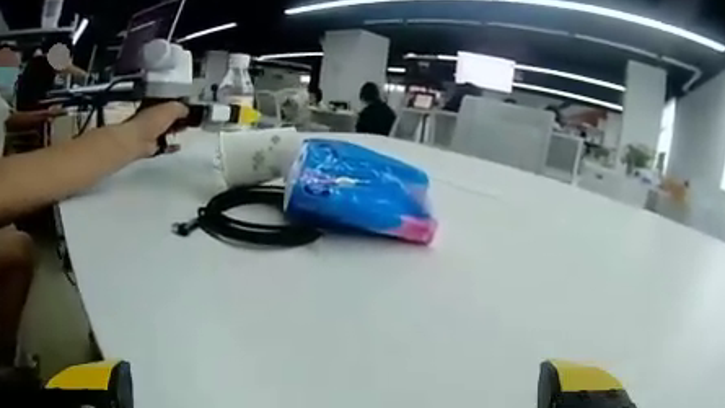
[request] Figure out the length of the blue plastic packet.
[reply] It measures roughly 128 millimetres.
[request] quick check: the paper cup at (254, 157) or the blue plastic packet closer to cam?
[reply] The blue plastic packet is closest.
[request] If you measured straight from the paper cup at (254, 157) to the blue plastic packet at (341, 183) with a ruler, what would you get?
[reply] The distance is about 111 millimetres.
